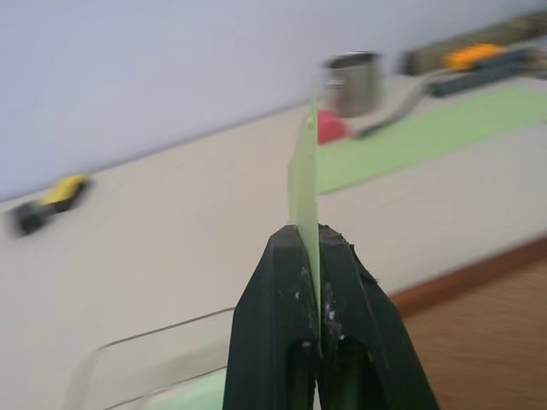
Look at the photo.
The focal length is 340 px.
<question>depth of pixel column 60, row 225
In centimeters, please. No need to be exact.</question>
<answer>44 cm.</answer>
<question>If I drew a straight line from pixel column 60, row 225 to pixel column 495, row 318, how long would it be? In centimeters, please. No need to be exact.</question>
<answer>48 cm.</answer>
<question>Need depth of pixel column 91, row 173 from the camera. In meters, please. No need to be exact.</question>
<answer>0.54 m.</answer>
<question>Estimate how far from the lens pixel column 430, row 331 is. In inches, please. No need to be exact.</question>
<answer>8 in.</answer>
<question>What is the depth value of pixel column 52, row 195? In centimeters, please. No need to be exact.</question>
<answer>49 cm.</answer>
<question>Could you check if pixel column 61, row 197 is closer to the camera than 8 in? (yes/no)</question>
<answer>No.</answer>
